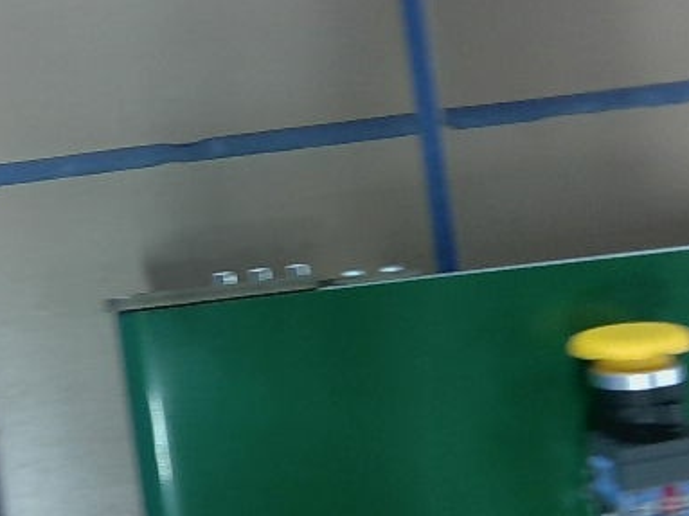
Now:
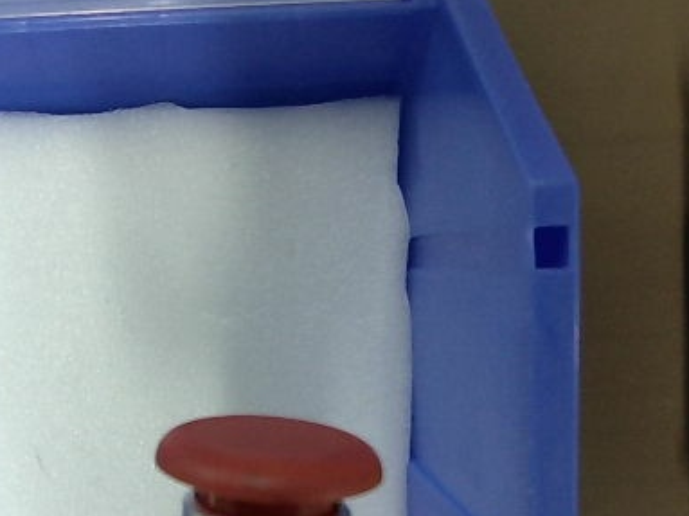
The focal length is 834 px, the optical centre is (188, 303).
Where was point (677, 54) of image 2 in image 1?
[136, 237]
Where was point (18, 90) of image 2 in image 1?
out of view
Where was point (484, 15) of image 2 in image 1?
out of view
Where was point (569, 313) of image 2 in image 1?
out of view
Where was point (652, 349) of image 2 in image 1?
hidden
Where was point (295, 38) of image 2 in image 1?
out of view
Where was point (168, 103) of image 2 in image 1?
out of view
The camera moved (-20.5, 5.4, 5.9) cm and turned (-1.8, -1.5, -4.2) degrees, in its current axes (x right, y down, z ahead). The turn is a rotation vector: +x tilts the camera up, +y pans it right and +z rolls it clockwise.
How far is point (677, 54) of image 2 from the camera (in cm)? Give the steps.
Match in image 1: (136, 237)
Lens distortion: small
With the camera's turn undone = (136, 237) rotated by (1.8, 1.5, 4.2) degrees = (164, 208)
Shift in x = 164 − 677 = -513 px
Pixels from centre = 164 − 188 = -24 px
Depth = (focal length × move right − pixels from centre × move ahead) ÷ shift = (834 × (-20.5) − (-24) × 5.9) ÷ (-513) = (-17097 − (-141.6)) ÷ (-513) = -16955.4 ÷ (-513) = 33.1 cm
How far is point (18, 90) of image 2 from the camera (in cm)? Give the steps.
Match in image 1: out of view, so can't triangulate
Estimated depth ≈ 29.9 cm
